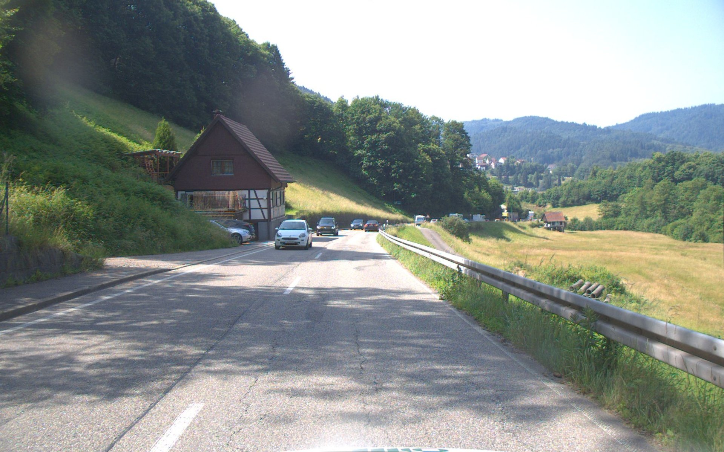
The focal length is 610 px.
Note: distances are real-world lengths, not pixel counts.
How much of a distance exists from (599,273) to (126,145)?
164ft

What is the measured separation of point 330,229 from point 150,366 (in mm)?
50448

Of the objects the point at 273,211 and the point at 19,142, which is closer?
the point at 19,142

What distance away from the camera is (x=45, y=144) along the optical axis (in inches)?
1282

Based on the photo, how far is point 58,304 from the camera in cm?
1079

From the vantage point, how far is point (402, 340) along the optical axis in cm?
795

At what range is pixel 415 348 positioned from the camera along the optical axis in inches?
296

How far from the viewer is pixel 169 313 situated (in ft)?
33.1

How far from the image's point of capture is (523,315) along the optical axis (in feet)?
25.4

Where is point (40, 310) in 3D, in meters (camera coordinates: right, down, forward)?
(-5.47, 1.40, 10.15)

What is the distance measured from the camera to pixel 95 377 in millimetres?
6003

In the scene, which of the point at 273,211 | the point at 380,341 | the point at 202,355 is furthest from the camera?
the point at 273,211

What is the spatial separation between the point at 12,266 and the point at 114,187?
16133mm

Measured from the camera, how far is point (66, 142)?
1355 inches

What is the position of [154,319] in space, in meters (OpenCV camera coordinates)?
(-3.31, 1.44, 9.46)

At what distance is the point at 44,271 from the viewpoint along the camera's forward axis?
1364cm

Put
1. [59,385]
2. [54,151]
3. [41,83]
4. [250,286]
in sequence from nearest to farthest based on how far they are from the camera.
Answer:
[59,385] < [250,286] < [54,151] < [41,83]

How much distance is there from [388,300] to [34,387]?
24.3ft

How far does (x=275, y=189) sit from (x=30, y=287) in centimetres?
3060

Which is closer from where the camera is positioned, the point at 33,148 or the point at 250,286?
the point at 250,286

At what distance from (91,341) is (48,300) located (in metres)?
3.69

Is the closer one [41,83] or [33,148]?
[33,148]

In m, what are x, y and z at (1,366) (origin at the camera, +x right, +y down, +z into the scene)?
(-3.89, 1.46, 6.46)
